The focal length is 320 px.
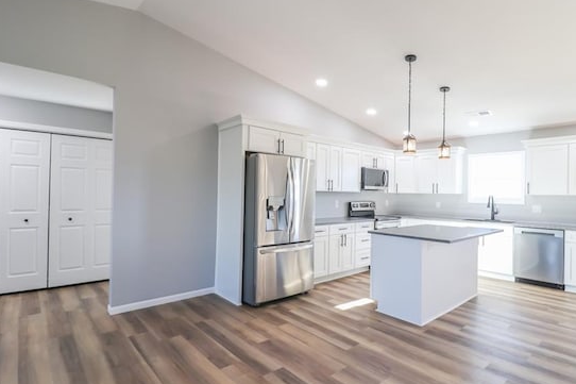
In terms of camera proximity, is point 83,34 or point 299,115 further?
point 299,115

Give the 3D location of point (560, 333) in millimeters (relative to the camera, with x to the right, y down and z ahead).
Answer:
(2652, 1375, 2977)

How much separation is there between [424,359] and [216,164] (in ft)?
10.6

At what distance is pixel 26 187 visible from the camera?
4.22 meters

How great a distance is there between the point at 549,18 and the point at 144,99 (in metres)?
4.07

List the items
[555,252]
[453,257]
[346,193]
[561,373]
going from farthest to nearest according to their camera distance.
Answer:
[346,193]
[555,252]
[453,257]
[561,373]

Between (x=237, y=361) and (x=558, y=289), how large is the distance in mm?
4626

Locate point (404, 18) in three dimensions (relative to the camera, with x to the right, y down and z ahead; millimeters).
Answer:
(1106, -1637, 3021)

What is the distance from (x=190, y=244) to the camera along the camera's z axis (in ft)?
13.5

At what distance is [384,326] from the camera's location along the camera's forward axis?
10.5 ft

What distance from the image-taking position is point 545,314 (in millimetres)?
3475

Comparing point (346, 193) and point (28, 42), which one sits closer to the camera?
point (28, 42)

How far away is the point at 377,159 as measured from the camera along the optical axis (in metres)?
6.15

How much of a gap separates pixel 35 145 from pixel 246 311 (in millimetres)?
3463

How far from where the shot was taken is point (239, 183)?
390 cm

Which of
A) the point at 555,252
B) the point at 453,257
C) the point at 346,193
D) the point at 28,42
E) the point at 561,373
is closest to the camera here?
the point at 561,373

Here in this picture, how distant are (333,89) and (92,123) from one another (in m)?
3.48

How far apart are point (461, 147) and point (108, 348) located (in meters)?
6.09

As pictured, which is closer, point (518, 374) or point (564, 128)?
point (518, 374)

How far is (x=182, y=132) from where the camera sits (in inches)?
159

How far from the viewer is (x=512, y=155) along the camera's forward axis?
543cm

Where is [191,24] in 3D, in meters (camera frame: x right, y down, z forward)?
(-1.12, -1.95, 3.84)

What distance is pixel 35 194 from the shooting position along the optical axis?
4.27 m
